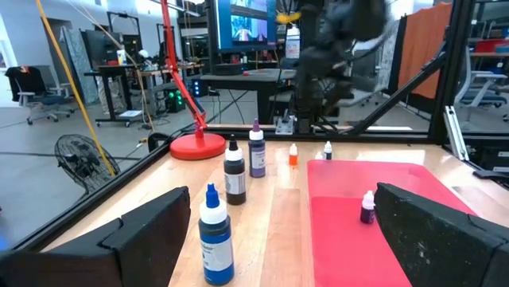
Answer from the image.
Question: Left or right: which way does the blue bottle at pixel column 215, row 227 travel to reach the red plastic tray at pixel column 355, row 262 in this shot?
Answer: Right

Question: Where is the red plastic tray at pixel column 355, row 262 vertically in the frame compared to the purple-topped bottle at pixel column 257, row 143, up or down?
Answer: Down

Question: Which side of the image would the red plastic tray at pixel column 355, row 262 move toward on its way to the purple-topped bottle at pixel column 257, row 143, the left or the right?
Answer: Left

Question: Based on this camera view, which vertical direction (up or down) moves the gripper toward the blue bottle at pixel column 215, row 227?
Answer: Down

Question: Answer farther or closer: relative to the camera, which way must the blue bottle at pixel column 215, row 227 move to reach the purple-topped bottle at pixel column 257, row 143?
Answer: Farther

